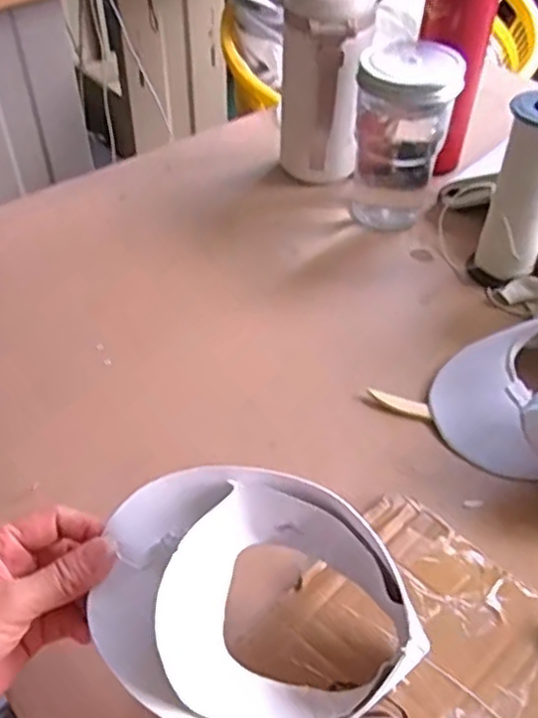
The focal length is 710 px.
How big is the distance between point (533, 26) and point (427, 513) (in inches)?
52.88

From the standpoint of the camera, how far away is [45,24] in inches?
57.62

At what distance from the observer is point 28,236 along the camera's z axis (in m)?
0.66

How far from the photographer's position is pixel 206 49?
1.98 m

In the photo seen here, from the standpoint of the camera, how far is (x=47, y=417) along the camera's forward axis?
0.54 m

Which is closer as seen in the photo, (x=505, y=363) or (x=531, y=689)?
(x=531, y=689)

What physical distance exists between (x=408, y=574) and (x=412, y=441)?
0.359 feet

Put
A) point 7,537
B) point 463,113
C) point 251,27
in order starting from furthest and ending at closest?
point 251,27
point 463,113
point 7,537

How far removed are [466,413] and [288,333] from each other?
15.0 centimetres

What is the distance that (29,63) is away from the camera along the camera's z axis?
1488 millimetres

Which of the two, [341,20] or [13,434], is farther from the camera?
[341,20]

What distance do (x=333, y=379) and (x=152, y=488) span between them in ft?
0.70

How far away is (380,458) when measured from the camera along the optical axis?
0.48 meters

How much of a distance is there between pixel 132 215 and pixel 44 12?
3.197ft

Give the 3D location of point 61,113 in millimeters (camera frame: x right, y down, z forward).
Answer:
(-478, -556, 1674)

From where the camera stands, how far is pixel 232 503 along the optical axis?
0.33 m

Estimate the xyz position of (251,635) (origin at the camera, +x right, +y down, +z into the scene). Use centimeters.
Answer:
(-1.0, 15.5, 38.5)

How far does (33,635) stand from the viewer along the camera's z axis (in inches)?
13.49

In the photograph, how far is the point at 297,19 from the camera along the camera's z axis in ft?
2.13

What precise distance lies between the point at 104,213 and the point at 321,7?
10.08 inches

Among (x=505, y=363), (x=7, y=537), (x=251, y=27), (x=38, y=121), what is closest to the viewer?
(x=7, y=537)

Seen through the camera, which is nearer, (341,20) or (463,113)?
(341,20)

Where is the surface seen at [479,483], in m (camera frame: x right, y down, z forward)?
(0.140, 0.083, 0.470)
